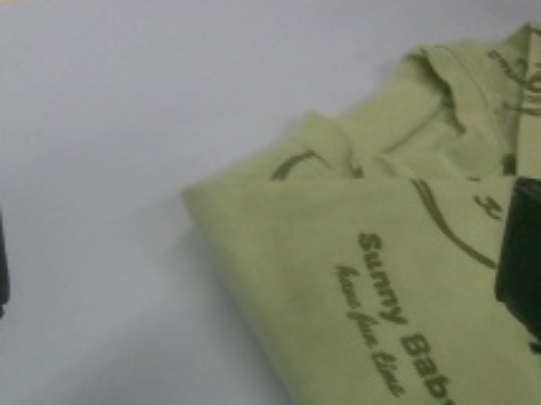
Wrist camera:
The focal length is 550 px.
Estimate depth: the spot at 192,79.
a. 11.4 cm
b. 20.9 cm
b.

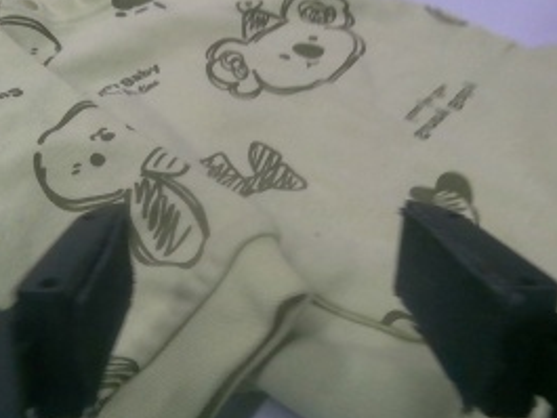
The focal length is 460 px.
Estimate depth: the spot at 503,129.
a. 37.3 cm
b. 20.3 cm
b.

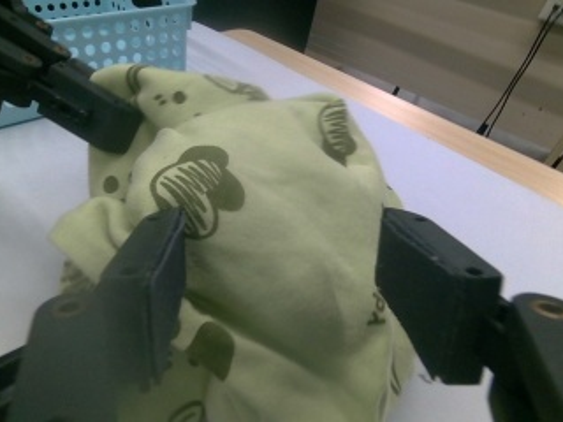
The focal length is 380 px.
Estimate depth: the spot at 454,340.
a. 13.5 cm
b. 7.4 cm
b.

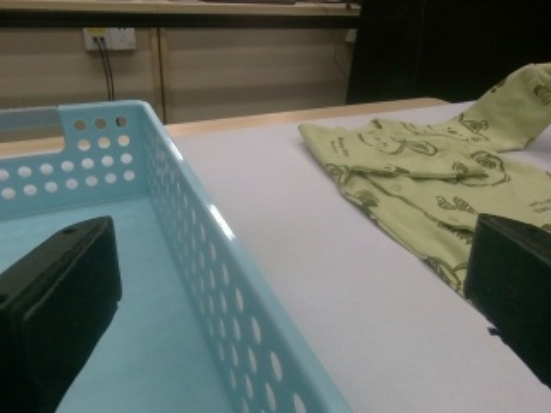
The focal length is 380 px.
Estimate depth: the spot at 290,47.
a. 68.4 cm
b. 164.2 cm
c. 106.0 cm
b.

